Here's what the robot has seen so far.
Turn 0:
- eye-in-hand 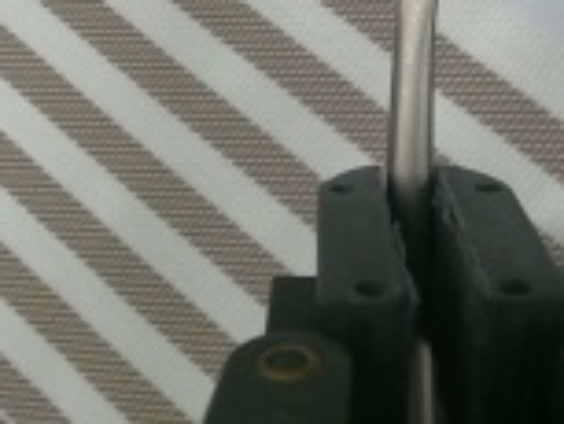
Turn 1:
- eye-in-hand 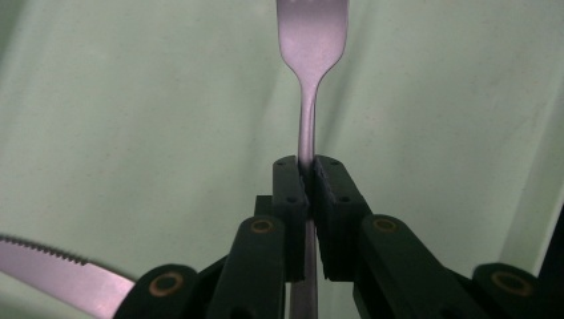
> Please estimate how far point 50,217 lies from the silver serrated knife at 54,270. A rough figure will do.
About 25 millimeters.
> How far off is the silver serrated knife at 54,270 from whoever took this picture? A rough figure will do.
136 millimeters from the camera.
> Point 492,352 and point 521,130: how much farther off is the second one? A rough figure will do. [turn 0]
Point 521,130 is 116 millimeters farther back.
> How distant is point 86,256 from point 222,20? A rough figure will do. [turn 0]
I get 72 millimeters.
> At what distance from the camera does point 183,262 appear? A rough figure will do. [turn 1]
136 millimeters.
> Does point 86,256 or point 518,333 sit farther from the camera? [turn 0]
point 86,256
